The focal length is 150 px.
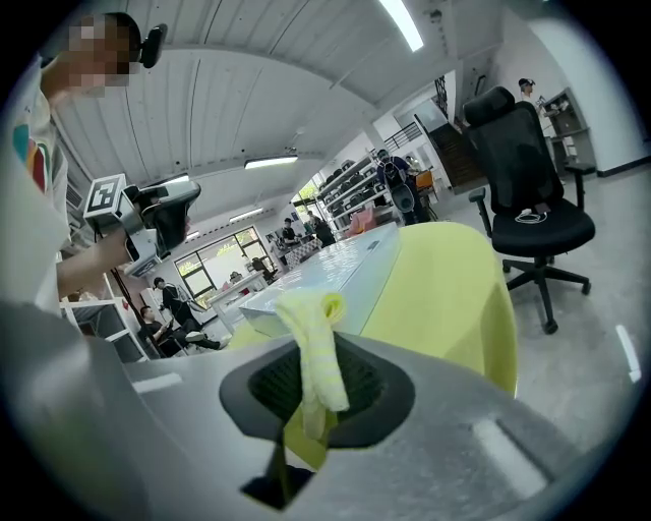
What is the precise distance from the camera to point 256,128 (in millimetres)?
1961

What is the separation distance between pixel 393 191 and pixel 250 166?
8.042ft

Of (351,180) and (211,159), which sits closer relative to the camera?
(211,159)

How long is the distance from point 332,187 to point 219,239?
439.0 cm

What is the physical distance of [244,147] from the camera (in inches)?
87.75

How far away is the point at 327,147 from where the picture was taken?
3.58m

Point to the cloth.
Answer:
(316, 347)

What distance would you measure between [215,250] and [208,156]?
13.085 feet

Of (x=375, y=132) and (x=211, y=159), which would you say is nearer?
(x=211, y=159)

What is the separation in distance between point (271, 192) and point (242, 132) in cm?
277.9

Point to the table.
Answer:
(449, 296)

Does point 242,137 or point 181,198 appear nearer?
point 181,198

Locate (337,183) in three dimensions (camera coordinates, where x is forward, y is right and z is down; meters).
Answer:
(3.802, 0.422, -1.915)

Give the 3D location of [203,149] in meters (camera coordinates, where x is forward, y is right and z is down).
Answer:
(1.725, -1.792, -1.649)

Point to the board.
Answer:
[326,273]

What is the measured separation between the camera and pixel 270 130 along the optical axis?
2.16 metres

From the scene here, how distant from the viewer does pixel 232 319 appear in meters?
1.21

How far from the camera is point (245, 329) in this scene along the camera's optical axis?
0.31 metres

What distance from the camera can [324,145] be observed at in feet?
11.24

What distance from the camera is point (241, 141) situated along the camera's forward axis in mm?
2072
